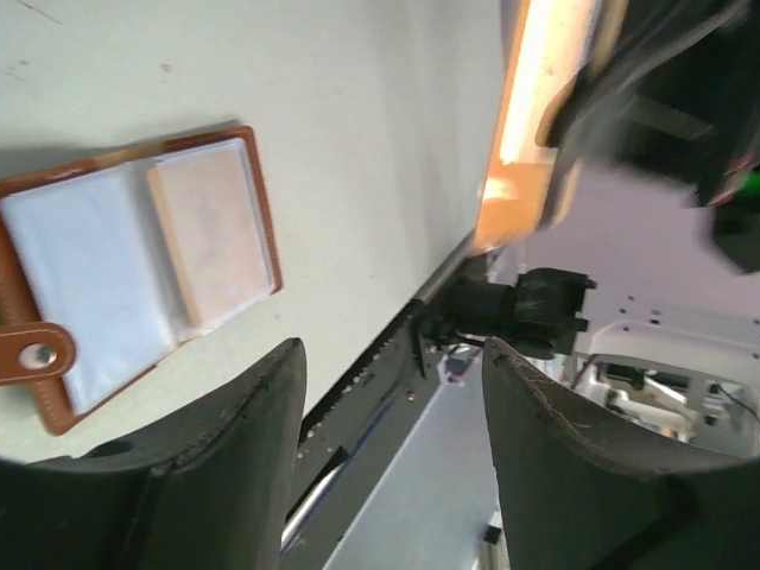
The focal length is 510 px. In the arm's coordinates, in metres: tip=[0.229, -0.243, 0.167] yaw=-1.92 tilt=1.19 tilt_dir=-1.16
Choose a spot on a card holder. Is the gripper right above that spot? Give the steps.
Card holder: pixel (124, 244)
Spot straight below the gripper: (100, 299)
Error right in the image ~ 0.015 m
Error up in the image ~ 0.023 m
Image right, in the arm's axes = (cos(yaw), sin(yaw)) = (cos(-1.92), sin(-1.92)) = (-0.342, -0.940)
Image up, in the arm's axes = (-sin(yaw), cos(yaw)) = (0.940, -0.342)
Move = error right * image right + error up * image up = 0.015 * (-0.342, -0.940) + 0.023 * (0.940, -0.342) = (0.016, -0.022) m
New position = tip + move = (0.229, -0.243) + (0.016, -0.022) = (0.245, -0.265) m
Length of the move = sqrt(0.016**2 + (-0.022)**2) = 0.027 m
Lined up (within 0.02 m)? 0.027 >= 0.02, so no
